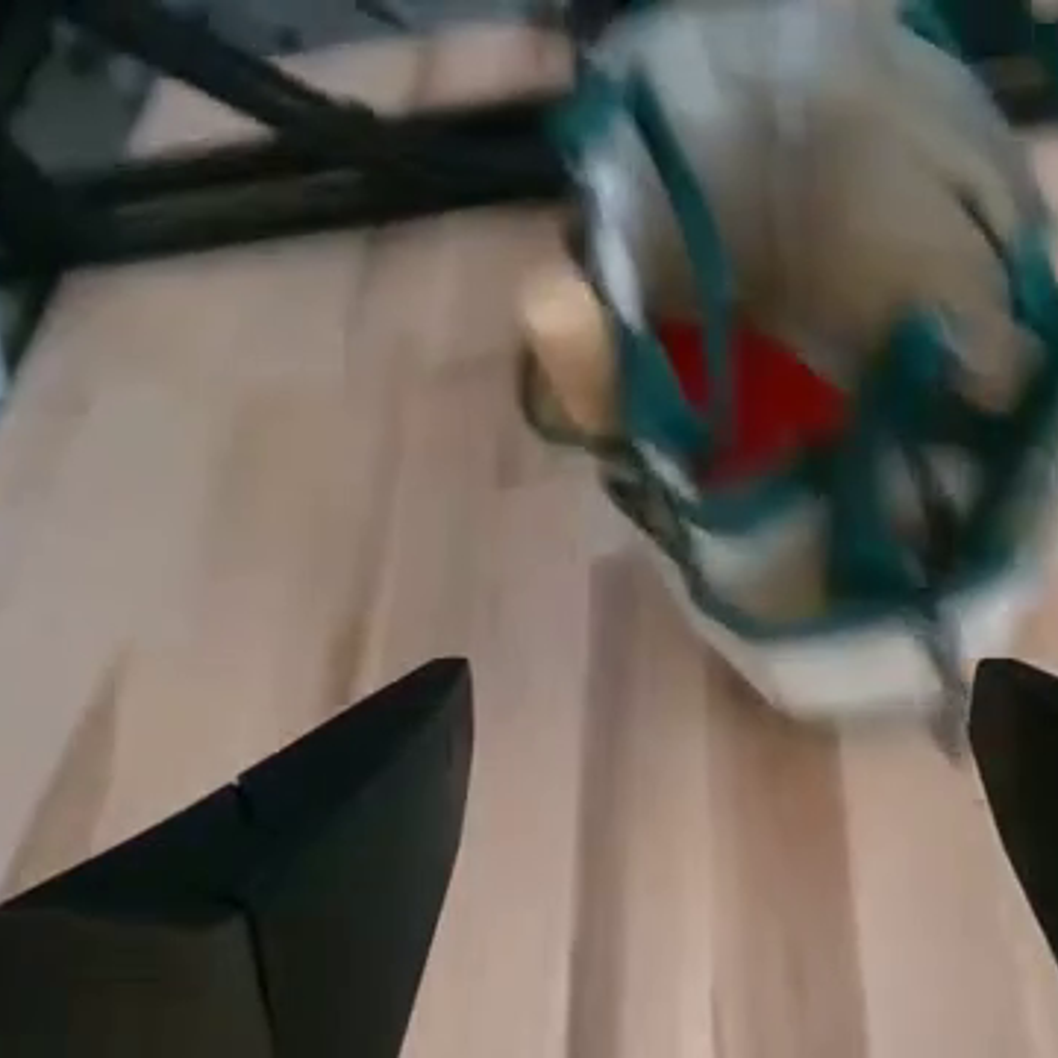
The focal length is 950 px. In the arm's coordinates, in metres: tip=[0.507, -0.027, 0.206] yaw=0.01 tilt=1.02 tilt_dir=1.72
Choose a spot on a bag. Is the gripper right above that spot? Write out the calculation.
Bag: at (839, 327)
Where the gripper would land: (835, 1016)
Gap right in the picture ≈ 0.028 m
Gap up in the picture ≈ 0.225 m
Picture right, in the arm's axes = (cos(yaw), sin(yaw)) = (cos(0.01), sin(0.01)) = (1.000, 0.010)
Picture up, in the arm's axes = (-sin(yaw), cos(yaw)) = (-0.010, 1.000)
Move = gap right × picture right + gap up × picture up = 0.028 × (1.000, 0.010) + 0.225 × (-0.010, 1.000) = (0.026, 0.225) m
New position = tip + move = (0.507, -0.027) + (0.026, 0.225) = (0.533, 0.198) m
Length of the move = √(0.026² + 0.225²) = 0.226 m
Lined up (within 0.02 m)? 0.226 ≥ 0.02, so no
